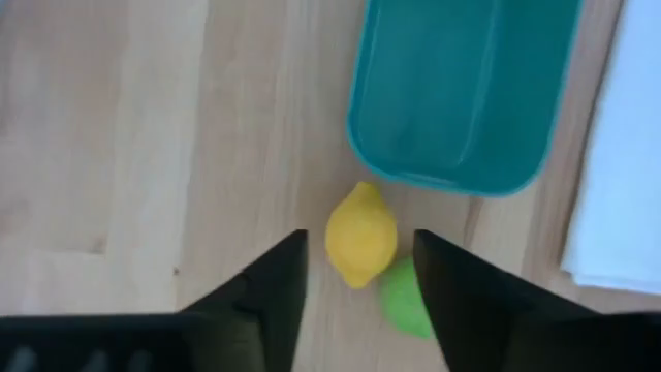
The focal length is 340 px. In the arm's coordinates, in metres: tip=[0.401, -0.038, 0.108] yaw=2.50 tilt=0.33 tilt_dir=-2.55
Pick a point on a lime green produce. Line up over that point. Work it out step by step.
Lime green produce: pixel (406, 300)
Where the gripper would land: (334, 216)
Offset right in the picture ≈ 0.042 m
Offset up in the picture ≈ -0.050 m
Picture right, in the arm's axes = (cos(yaw), sin(yaw)) = (cos(2.50), sin(2.50)) = (-0.801, 0.598)
Picture up, in the arm's axes = (-sin(yaw), cos(yaw)) = (-0.598, -0.801)
Move = offset right · picture right + offset up · picture up = 0.042 · (-0.801, 0.598) + (-0.050) · (-0.598, -0.801) = (-0.004, 0.065) m
New position = tip + move = (0.401, -0.038) + (-0.004, 0.065) = (0.397, 0.027) m
Length of the move = √((-0.004)² + 0.065²) = 0.065 m
Lined up before the move (within 0.02 m)? 0.065 ≥ 0.02, so no
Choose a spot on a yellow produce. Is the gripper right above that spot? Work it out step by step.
Yellow produce: pixel (360, 233)
Where the gripper would land: (334, 216)
Offset right in the picture ≈ 0.014 m
Offset up in the picture ≈ -0.008 m
Picture right, in the arm's axes = (cos(yaw), sin(yaw)) = (cos(2.50), sin(2.50)) = (-0.801, 0.598)
Picture up, in the arm's axes = (-sin(yaw), cos(yaw)) = (-0.598, -0.801)
Move = offset right · picture right + offset up · picture up = 0.014 · (-0.801, 0.598) + (-0.008) · (-0.598, -0.801) = (-0.006, 0.015) m
New position = tip + move = (0.401, -0.038) + (-0.006, 0.015) = (0.395, -0.023) m
Length of the move = √((-0.006)² + 0.015²) = 0.016 m
Lined up (within 0.02 m)? 0.016 < 0.02, so yes
